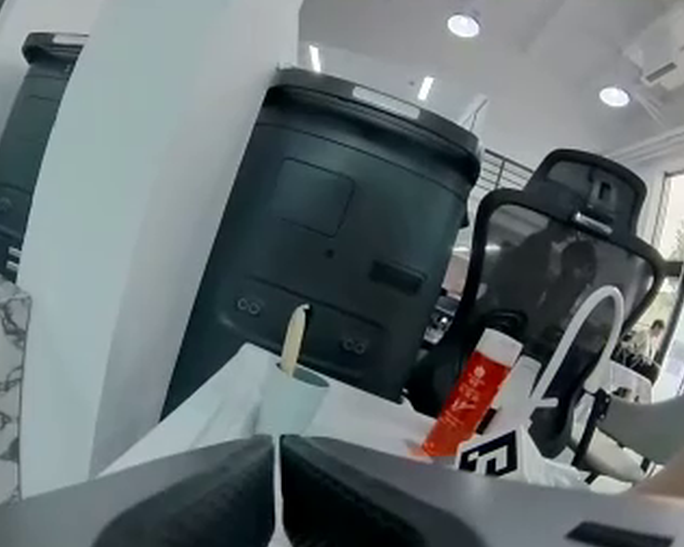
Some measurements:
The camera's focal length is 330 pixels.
Measure how much further back the point at <531, 113> is relative to the point at <46, 465>.
Options: 1.044 meters | 4.905 meters | 2.263 meters | 10.629 meters
4.905 meters

Which is at a greater distance from the camera, the point at <566, 243> or the point at <35, 446>?
Options: the point at <35, 446> | the point at <566, 243>
the point at <566, 243>

Looking at this photo, what's the depth of the point at <334, 392>?
Options: 1.020 meters | 0.528 meters | 0.142 meters | 0.274 meters
0.528 meters

Could you estimate how far the point at <139, 65> is from the camera?
Options: 1.363 meters | 2.799 meters | 0.664 meters | 0.324 meters
0.324 meters

The point at <349, 119> — depth?
Options: 1.150 meters | 0.616 meters
0.616 meters

How distant is the point at <566, 243> from the point at <35, 446>?
Options: 1.180 meters | 1.837 meters
1.180 meters

